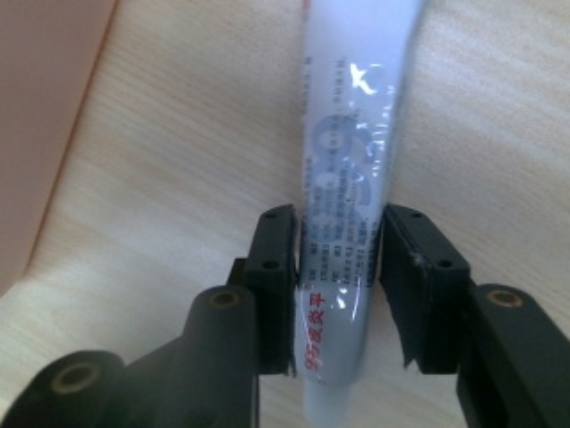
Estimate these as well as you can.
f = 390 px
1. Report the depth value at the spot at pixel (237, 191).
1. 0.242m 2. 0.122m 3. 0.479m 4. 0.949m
2
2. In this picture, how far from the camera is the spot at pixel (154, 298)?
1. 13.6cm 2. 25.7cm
1
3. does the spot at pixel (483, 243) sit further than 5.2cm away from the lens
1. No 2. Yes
2
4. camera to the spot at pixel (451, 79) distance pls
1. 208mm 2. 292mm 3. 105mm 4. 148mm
3
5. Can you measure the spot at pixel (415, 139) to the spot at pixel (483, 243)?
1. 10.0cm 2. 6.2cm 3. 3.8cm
3
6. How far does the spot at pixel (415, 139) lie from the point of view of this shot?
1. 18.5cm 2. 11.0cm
2
